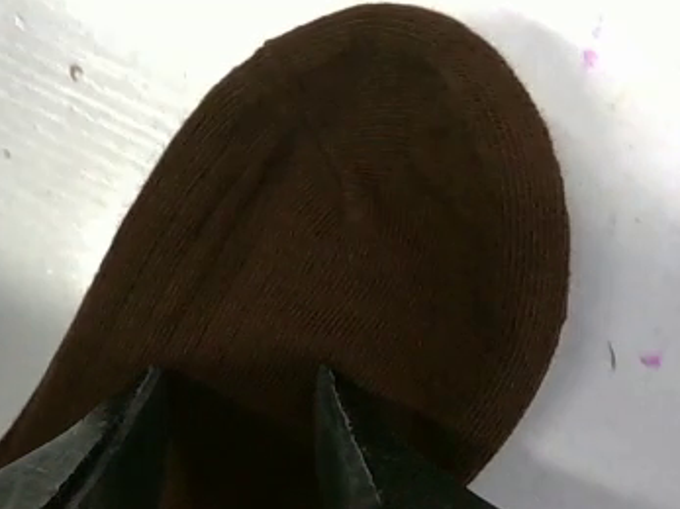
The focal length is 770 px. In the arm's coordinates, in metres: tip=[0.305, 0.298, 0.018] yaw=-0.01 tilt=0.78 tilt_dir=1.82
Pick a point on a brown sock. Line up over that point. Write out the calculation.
Brown sock: at (353, 208)
Spot straight below the gripper: (241, 391)
Gap right in the picture: about 0.021 m
Gap up in the picture: about 0.035 m
Picture right, in the arm's axes = (cos(yaw), sin(yaw)) = (cos(-0.01), sin(-0.01)) = (1.000, -0.010)
Picture up, in the arm's axes = (-sin(yaw), cos(yaw)) = (0.010, 1.000)
Move = gap right * picture right + gap up * picture up = 0.021 * (1.000, -0.010) + 0.035 * (0.010, 1.000) = (0.021, 0.035) m
New position = tip + move = (0.305, 0.298) + (0.021, 0.035) = (0.326, 0.333) m
Distance to move = sqrt(0.021^2 + 0.035^2) = 0.041 m
Lined up to begin with (within 0.02 m)? 0.041 >= 0.02, so no
